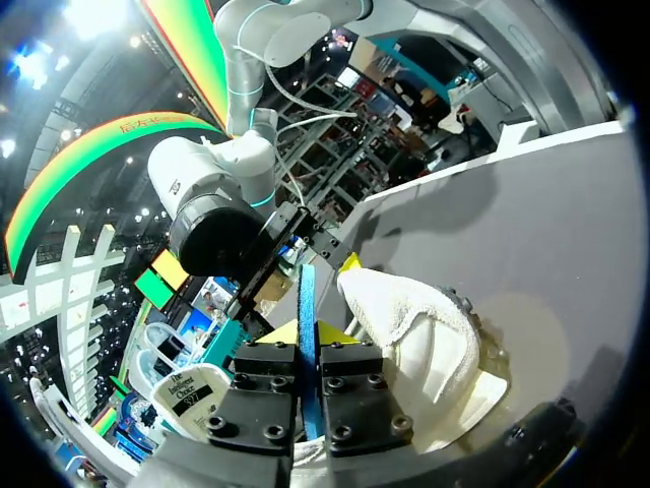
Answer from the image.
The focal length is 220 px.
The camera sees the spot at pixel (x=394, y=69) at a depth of 3058 mm.
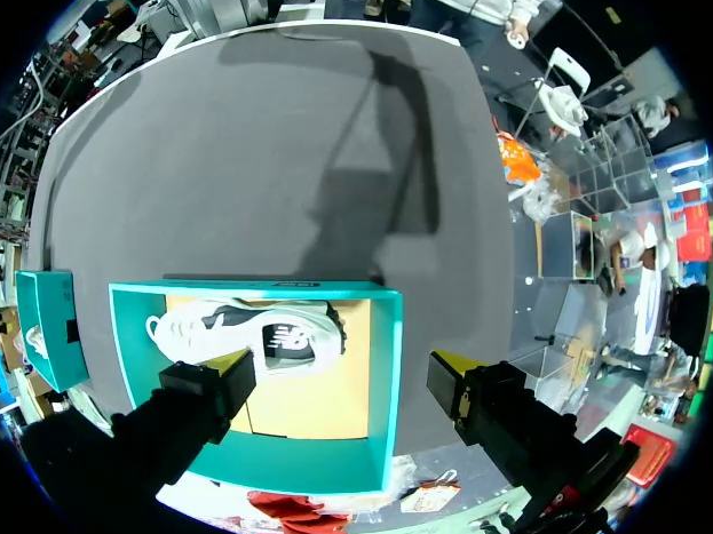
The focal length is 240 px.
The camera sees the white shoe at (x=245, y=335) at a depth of 251 mm.
